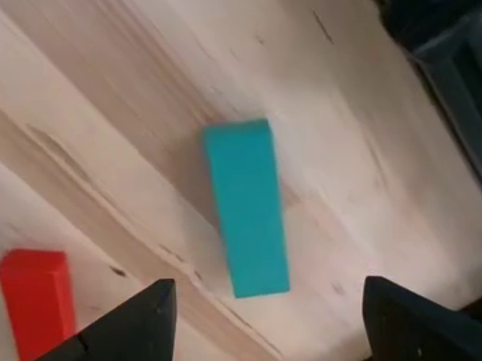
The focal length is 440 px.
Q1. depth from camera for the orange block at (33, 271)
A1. The orange block at (33, 271) sits about 0.178 meters away.

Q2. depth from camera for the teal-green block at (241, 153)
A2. The teal-green block at (241, 153) sits about 0.154 meters away.

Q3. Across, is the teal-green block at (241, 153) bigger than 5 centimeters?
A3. No

